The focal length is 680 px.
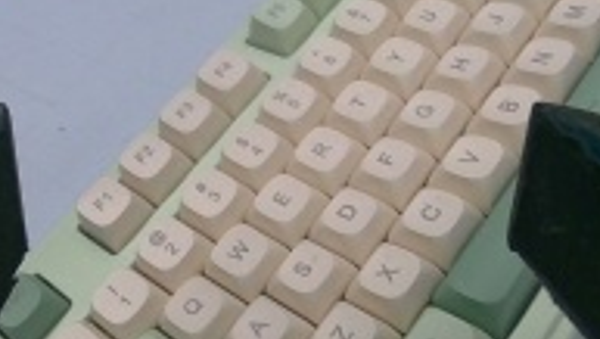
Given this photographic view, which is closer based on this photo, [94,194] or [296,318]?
[296,318]

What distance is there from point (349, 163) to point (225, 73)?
5.4 cm

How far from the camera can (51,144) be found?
0.932 feet

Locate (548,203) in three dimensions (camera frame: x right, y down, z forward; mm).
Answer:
(35, 5, 100)

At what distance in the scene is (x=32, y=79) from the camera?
0.321 m

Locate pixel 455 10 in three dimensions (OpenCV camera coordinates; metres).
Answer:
(0.046, -0.048, 0.211)

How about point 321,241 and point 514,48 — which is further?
point 514,48

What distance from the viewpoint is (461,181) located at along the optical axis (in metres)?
0.173

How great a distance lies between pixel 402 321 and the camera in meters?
0.159

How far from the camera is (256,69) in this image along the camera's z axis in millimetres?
218

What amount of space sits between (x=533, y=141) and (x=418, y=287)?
0.066 metres

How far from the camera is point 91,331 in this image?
171 millimetres

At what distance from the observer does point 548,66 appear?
7.40 inches

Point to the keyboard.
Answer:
[443,51]

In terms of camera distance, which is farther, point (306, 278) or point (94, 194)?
point (94, 194)

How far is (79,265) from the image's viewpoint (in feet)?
0.641

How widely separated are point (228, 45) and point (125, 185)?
6.4cm

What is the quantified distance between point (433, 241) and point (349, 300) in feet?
0.081
